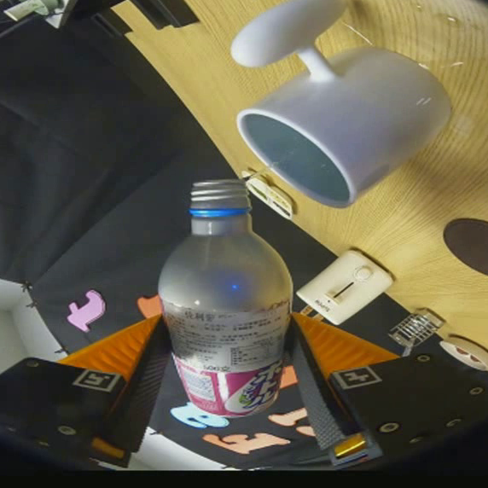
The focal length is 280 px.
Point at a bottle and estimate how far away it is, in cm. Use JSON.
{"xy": [224, 279], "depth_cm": 10.5}
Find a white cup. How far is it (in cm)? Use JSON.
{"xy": [334, 130], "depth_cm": 9.0}
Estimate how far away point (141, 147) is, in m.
0.803
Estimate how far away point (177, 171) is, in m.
1.009
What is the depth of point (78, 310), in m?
1.009
